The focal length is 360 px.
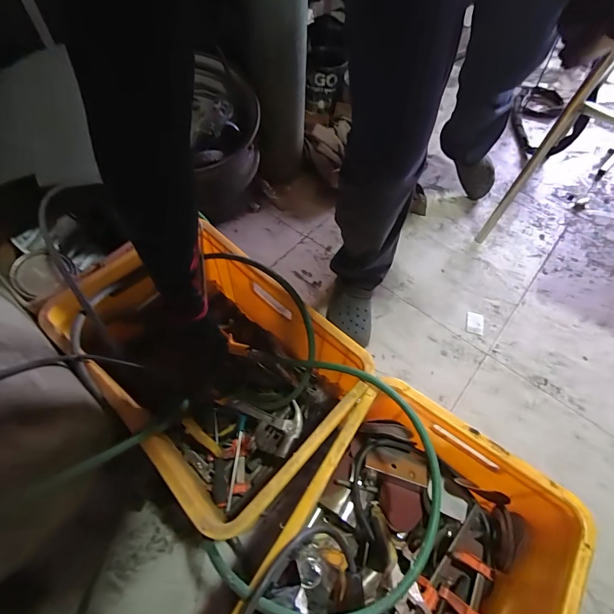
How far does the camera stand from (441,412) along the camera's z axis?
1.908 ft

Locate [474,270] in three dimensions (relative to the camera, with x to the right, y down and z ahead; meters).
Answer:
(0.504, -0.109, 1.074)

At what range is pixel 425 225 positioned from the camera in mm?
1170

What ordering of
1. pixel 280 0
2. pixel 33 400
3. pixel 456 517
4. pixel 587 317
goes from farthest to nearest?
pixel 587 317, pixel 280 0, pixel 456 517, pixel 33 400

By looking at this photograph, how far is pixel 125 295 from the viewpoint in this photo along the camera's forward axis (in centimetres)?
74.8

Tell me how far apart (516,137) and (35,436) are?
1769 mm

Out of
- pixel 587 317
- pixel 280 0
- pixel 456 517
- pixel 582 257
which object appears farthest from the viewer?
pixel 582 257

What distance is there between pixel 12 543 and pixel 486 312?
106.7 cm

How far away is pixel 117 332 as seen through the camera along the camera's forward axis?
74.7 centimetres

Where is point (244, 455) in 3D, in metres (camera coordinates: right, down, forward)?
(-0.124, 0.294, 0.705)

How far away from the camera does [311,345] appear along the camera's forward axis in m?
0.65

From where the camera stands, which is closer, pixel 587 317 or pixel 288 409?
pixel 288 409

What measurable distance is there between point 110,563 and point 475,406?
815 mm

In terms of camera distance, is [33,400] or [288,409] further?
[288,409]

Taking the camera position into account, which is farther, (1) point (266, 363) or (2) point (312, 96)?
(2) point (312, 96)

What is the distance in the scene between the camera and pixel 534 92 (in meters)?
1.61

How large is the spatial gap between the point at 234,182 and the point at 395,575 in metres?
0.97

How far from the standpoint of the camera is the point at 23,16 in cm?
118.8

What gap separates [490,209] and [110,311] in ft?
3.86

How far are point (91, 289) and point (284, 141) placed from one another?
68.3cm

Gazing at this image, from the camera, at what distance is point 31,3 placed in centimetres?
78.5

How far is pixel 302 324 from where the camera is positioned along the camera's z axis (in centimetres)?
67.1

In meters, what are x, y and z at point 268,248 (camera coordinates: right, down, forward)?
(-0.119, -0.183, 1.108)
